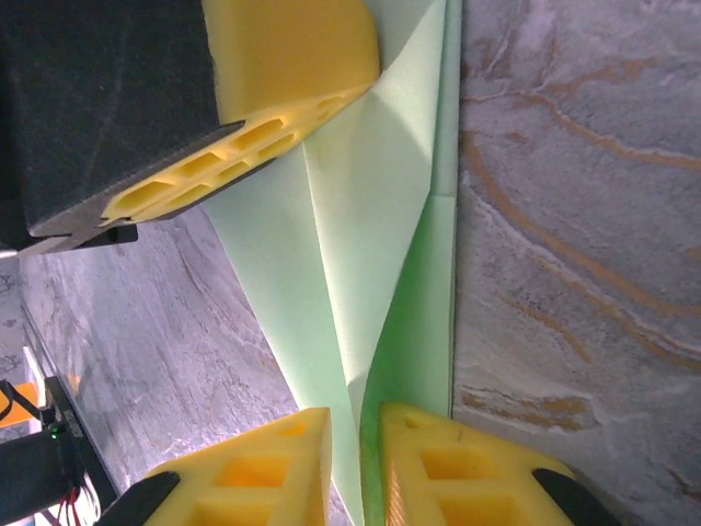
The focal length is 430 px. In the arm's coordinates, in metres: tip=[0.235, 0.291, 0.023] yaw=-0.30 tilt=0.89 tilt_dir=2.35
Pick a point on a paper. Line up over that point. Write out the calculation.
Paper: pixel (318, 230)
Spot straight below the gripper: (380, 415)
Offset right in the image ≈ -0.019 m
Offset up in the image ≈ 0.042 m
Image right, in the arm's axes = (cos(yaw), sin(yaw)) = (cos(-0.30), sin(-0.30)) = (0.955, -0.296)
Image up, in the arm's axes = (-sin(yaw), cos(yaw)) = (0.296, 0.955)
Move = offset right * image right + offset up * image up = -0.019 * (0.955, -0.296) + 0.042 * (0.296, 0.955) = (-0.006, 0.046) m
Goal = tip + move = (0.235, 0.291) + (-0.006, 0.046) = (0.229, 0.337) m
Distance to move = sqrt((-0.006)^2 + 0.046^2) = 0.046 m
Already lined up (within 0.02 m)? 0.046 >= 0.02, so no
